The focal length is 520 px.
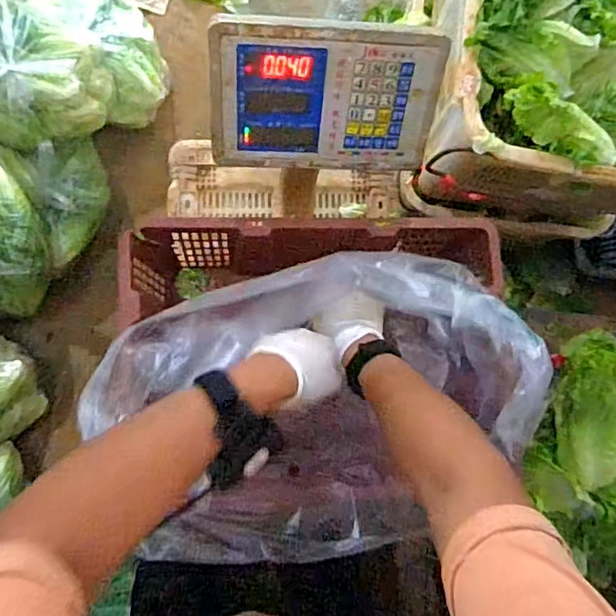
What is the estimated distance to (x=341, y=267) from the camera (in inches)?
19.60

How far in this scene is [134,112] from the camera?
128.5 centimetres

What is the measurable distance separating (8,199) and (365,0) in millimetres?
1063

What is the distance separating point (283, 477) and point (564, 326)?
0.93 metres

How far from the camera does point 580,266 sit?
142.2 cm

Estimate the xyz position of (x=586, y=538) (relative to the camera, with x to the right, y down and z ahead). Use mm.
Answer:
(449, 372, 844)

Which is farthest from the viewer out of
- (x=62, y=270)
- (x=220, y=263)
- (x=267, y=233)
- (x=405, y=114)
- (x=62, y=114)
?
(x=62, y=270)

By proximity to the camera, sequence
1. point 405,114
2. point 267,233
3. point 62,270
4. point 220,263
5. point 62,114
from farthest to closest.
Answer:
point 62,270, point 62,114, point 220,263, point 267,233, point 405,114

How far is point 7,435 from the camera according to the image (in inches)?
47.61

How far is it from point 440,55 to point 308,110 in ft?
0.47

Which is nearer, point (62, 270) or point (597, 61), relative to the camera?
point (597, 61)

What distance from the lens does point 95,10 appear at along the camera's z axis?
1191 mm

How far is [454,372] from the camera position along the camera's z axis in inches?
27.37

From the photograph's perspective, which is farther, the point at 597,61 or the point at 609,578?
the point at 609,578

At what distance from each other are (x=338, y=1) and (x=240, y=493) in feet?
4.44

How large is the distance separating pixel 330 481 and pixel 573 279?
1135 millimetres

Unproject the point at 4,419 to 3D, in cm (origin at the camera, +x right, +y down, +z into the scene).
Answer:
(-69.1, 25.5, 119.2)

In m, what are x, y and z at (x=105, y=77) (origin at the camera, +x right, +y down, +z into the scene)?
(-0.461, -0.527, 1.194)

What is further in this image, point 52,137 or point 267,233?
point 52,137

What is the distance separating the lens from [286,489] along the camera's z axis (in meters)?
0.56

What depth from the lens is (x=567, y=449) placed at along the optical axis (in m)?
0.83

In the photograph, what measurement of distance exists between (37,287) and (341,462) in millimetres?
906

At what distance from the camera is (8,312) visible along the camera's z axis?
1.20 metres
